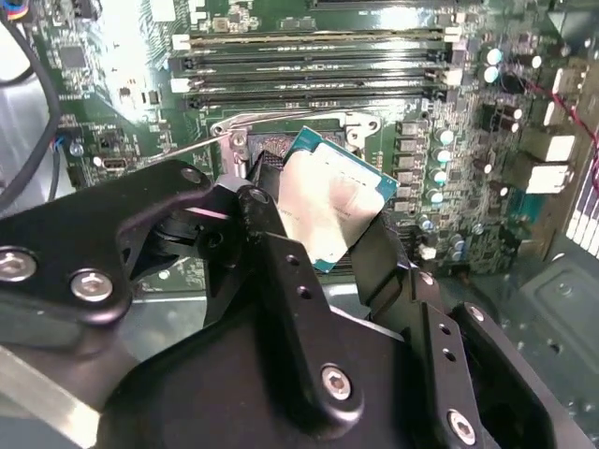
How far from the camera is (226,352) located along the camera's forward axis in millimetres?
69

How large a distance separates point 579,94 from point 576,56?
2.1 centimetres

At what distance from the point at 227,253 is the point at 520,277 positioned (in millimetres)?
235

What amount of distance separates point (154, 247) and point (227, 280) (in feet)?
0.071

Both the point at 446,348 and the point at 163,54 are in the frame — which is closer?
the point at 446,348

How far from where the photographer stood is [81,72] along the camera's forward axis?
20.9 centimetres

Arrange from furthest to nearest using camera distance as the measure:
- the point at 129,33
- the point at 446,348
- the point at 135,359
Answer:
1. the point at 129,33
2. the point at 446,348
3. the point at 135,359

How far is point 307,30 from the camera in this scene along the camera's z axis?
0.204 metres

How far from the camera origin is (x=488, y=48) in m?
0.212

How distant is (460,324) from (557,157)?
0.530 ft

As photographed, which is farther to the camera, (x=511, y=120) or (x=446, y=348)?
(x=511, y=120)

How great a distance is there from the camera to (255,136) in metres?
0.227

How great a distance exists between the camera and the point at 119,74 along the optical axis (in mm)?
211

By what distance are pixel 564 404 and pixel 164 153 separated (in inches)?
10.48

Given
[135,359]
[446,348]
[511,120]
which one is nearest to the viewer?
[135,359]

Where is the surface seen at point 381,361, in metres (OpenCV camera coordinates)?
(0.019, 0.032, 0.084)

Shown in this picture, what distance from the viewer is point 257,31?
0.668 ft

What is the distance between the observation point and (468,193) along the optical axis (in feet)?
0.842

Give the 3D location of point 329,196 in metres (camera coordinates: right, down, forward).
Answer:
(0.012, -0.010, 0.143)

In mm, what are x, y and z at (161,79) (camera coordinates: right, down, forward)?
(-79, -83, 213)

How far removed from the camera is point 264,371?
0.069m

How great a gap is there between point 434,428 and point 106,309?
0.061 metres

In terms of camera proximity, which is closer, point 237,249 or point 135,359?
point 135,359
